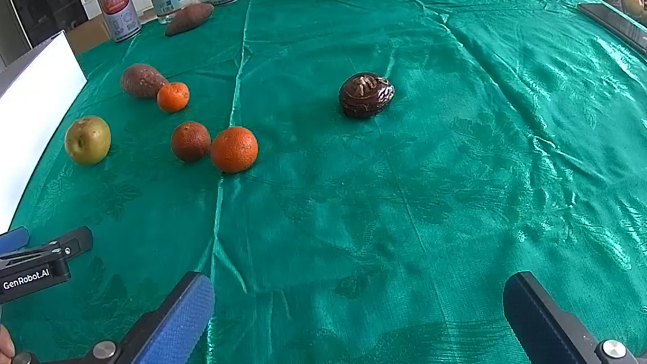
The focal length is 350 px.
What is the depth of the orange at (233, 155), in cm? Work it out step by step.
Real size ≈ 3.3 cm
Edge pixels: (233, 126), (233, 173)
Size in pixels = 173 − 126 = 47 px
Depth = focal length × real size / size in pixels = 350 × 3.3 / 47 = 24.6 cm
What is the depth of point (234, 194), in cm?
22.9
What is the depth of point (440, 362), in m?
0.14
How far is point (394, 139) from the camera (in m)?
0.25
